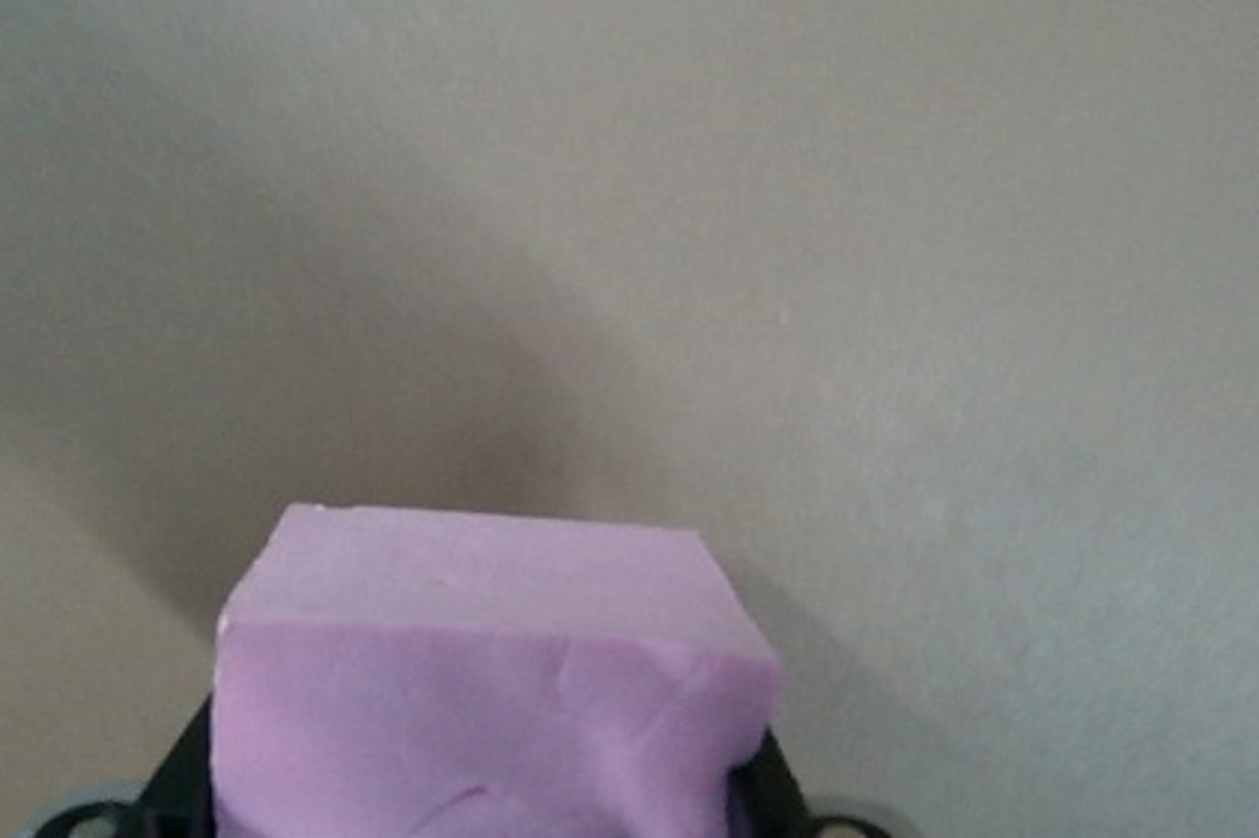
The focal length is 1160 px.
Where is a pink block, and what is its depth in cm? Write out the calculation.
Location: (487, 717)
Edges: (213, 765), (722, 794)
Apparent size = sqrt((722 - 213)^2 + (794 - 765)^2) = 510 px
Real size ≈ 5.4 cm
Depth = focal length * real size / apparent size = 1160 * 5.4 / 510 = 12.3 cm
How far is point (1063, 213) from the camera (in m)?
0.213
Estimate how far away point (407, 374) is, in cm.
22.1
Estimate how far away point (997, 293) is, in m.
0.215
